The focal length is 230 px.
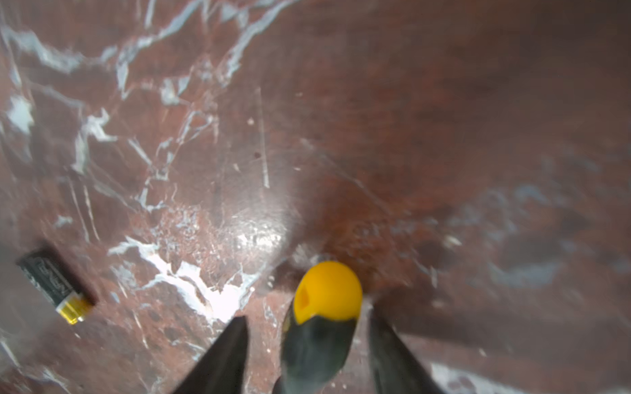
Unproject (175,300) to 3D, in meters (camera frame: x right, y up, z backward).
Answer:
(-0.081, -0.056, -0.129)

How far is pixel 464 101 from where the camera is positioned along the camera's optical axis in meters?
0.068

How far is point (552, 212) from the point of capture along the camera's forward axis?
0.235ft

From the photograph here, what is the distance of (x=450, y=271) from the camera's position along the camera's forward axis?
0.279 ft

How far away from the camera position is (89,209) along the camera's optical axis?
0.399 feet

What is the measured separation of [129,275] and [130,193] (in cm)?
5.4

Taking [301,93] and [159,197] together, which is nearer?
[301,93]

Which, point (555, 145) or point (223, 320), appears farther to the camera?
point (223, 320)

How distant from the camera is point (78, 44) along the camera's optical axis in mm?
91

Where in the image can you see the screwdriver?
(319, 343)

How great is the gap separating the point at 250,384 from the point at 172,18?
6.89 inches

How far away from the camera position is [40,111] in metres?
0.107

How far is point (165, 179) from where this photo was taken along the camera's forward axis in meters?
0.102

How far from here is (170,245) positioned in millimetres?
115

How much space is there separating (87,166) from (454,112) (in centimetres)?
16.3

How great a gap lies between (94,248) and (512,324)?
21.0 centimetres

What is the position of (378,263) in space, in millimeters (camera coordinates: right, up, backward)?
(24, -24, -91)

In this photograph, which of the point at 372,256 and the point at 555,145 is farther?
the point at 372,256
